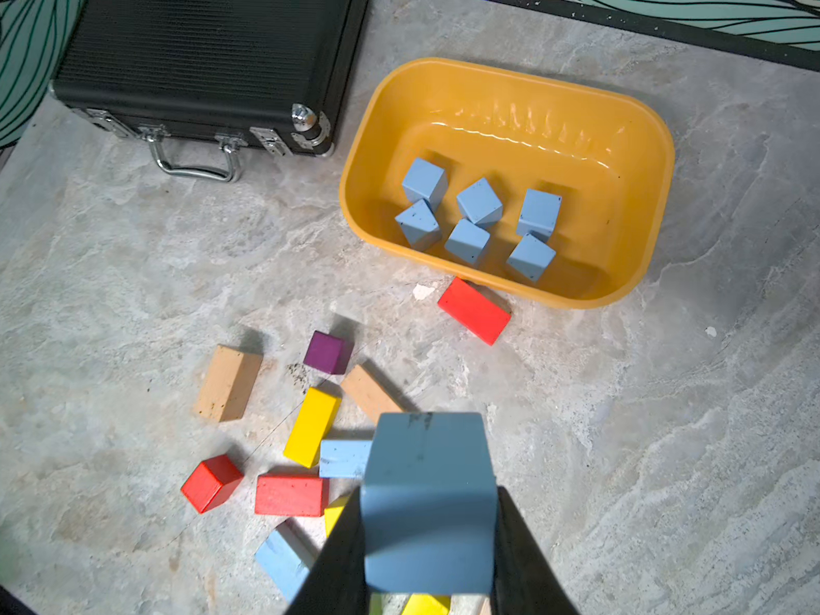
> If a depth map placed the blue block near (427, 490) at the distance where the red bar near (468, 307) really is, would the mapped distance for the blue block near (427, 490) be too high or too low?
Too high.
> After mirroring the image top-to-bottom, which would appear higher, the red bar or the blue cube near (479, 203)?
The red bar.
